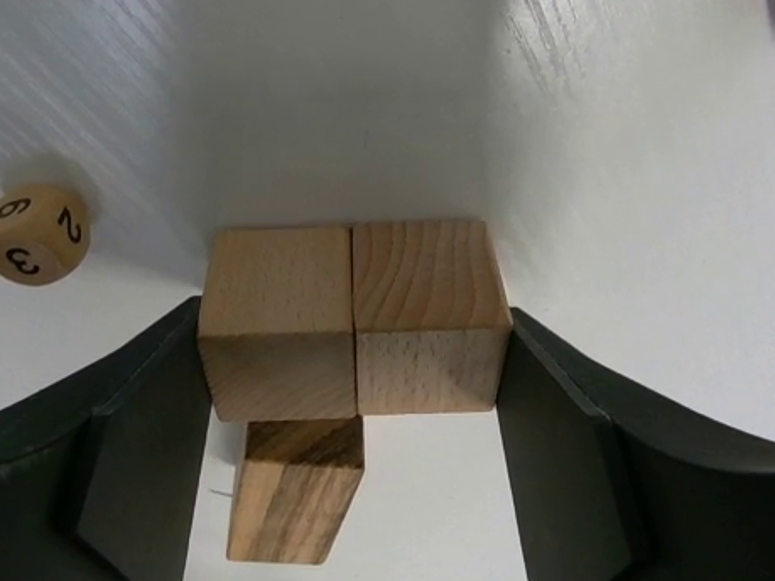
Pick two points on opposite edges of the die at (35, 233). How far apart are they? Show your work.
Physical size ~ 2.0 cm
Edges: (35, 184), (35, 286)
Size in the image = 286 - 184 = 102 px
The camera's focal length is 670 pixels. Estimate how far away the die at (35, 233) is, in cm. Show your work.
Distance = focal length * physical size / size in the image = 670 * 2.0 / 102 = 13.1 cm
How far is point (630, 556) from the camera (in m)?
0.071
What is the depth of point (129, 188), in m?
0.137
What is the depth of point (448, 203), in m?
0.143
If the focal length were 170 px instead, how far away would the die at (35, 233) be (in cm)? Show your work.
Distance = focal length * physical size / size in the image = 170 * 2.0 / 102 = 3.3 cm
